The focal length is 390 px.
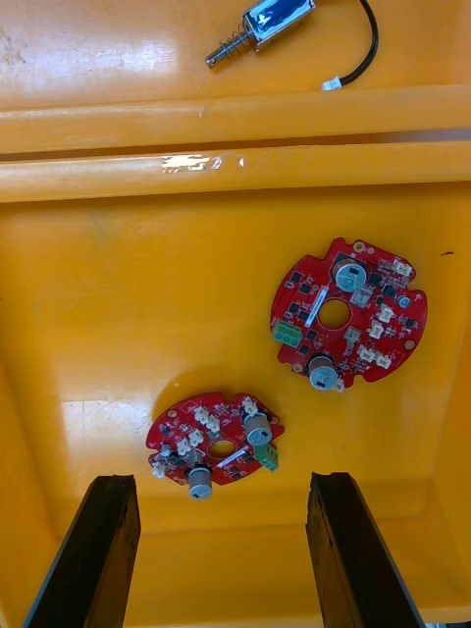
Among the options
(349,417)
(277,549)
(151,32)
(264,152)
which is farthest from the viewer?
(277,549)

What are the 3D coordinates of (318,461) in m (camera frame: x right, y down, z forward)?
(0.069, 0.117, 0.286)

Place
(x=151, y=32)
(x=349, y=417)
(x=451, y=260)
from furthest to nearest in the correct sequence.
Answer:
(x=349, y=417), (x=451, y=260), (x=151, y=32)

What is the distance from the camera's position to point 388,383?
26.1cm

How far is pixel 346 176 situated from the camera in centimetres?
14.8

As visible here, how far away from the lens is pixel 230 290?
233 millimetres

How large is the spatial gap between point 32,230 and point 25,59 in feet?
0.276

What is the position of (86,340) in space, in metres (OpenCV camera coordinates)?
(-0.088, 0.023, 0.243)

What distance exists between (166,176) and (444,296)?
7.45 inches

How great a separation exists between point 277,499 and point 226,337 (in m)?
0.149

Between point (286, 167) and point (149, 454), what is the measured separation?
0.732 feet

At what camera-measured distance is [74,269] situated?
225 mm

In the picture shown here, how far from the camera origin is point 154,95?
19.3 cm

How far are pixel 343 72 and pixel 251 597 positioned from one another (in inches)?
13.37

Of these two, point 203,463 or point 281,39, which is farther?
point 203,463

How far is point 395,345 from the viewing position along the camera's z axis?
0.766 feet

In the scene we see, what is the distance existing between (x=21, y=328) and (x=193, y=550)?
21.6cm

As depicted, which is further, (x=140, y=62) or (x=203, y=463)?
(x=203, y=463)

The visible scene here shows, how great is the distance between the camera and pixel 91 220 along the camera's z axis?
21.5 cm

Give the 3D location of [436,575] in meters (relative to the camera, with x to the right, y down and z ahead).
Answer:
(0.152, 0.196, 0.276)

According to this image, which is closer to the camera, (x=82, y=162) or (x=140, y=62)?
(x=82, y=162)

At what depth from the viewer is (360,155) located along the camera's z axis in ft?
0.478

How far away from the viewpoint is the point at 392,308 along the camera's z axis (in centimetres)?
22.6
